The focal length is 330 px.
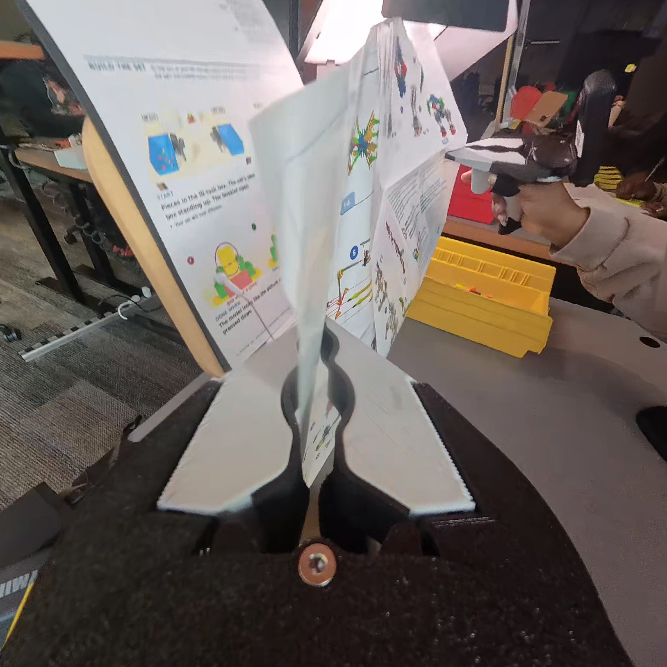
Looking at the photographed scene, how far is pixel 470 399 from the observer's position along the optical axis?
532mm

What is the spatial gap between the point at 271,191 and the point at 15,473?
1445 mm

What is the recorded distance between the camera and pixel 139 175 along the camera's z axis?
0.23 m

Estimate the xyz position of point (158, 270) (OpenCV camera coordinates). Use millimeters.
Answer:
(-133, -46, 250)

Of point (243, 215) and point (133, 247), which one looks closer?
point (133, 247)

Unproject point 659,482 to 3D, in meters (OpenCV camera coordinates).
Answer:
(0.438, 0.203, 0.446)

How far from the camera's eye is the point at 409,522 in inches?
2.40

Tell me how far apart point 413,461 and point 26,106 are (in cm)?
251.8

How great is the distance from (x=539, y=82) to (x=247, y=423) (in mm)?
6622

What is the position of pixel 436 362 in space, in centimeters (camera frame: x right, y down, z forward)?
(18.2, 5.5, 59.3)

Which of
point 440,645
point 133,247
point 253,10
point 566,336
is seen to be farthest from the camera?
point 566,336

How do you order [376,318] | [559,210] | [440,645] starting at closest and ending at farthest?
[440,645], [376,318], [559,210]

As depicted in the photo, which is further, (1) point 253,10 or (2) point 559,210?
(2) point 559,210

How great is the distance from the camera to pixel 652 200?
1.10m

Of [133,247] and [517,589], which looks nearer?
[517,589]

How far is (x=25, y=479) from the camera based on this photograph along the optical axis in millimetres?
997

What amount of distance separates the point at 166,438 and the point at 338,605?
53mm

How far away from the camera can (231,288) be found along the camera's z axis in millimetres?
292

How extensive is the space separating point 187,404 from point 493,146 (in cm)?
55.2

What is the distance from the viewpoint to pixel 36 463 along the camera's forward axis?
41.08 inches

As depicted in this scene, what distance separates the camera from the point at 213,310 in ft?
0.95

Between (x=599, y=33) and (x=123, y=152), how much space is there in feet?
22.25

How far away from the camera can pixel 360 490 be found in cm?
6.7
